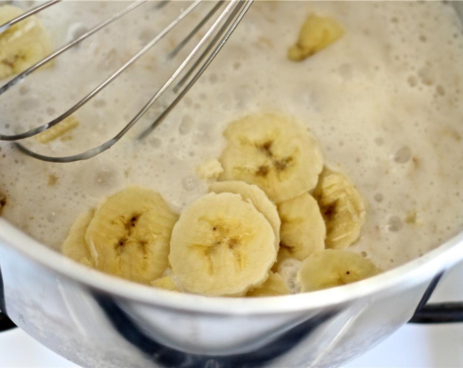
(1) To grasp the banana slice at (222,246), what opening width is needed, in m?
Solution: 0.03 metres
